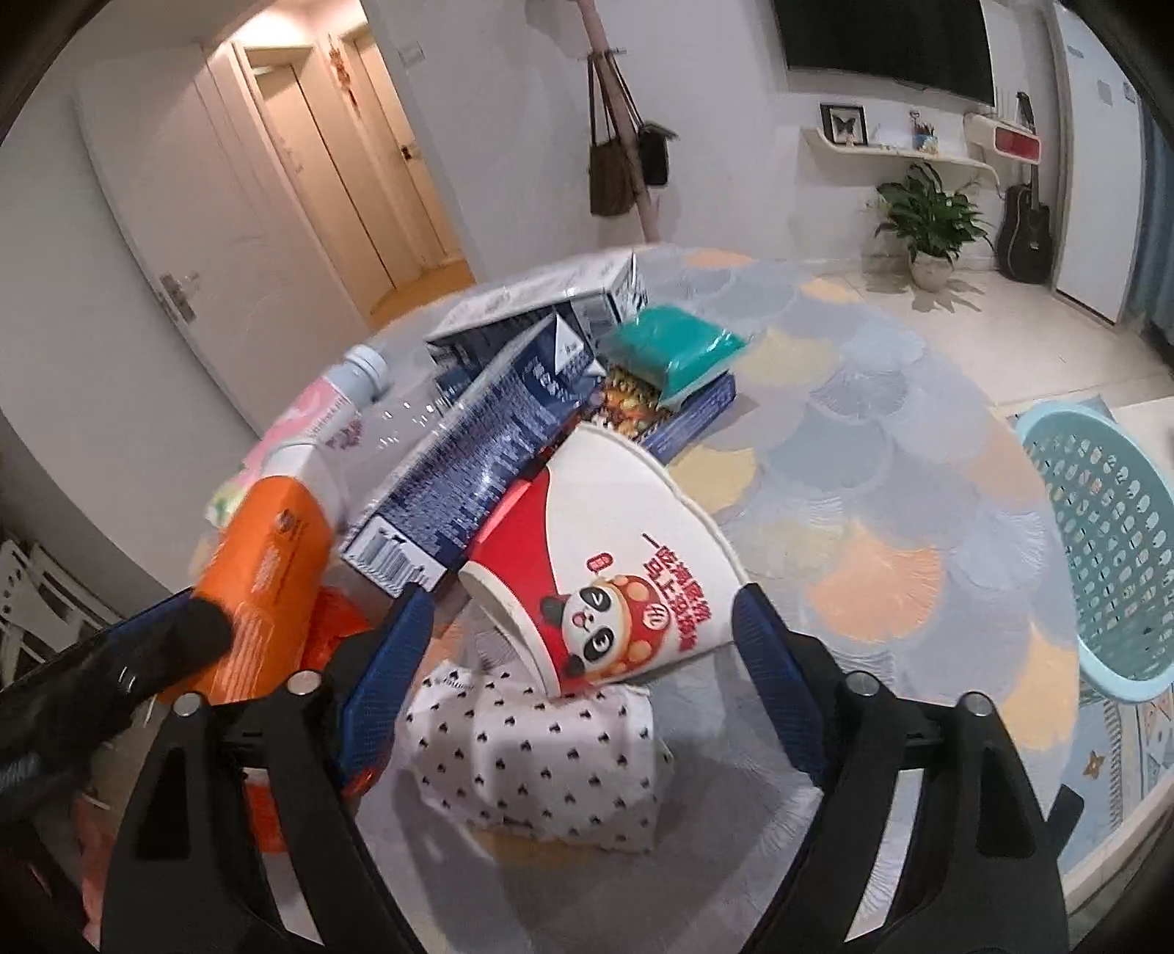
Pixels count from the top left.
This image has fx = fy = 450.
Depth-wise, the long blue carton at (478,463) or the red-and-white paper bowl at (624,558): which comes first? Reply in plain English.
The red-and-white paper bowl is in front.
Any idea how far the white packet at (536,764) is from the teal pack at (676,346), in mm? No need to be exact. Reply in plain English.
About 163 mm apart.
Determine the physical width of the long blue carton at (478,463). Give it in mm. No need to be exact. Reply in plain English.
I'd say 36 mm.
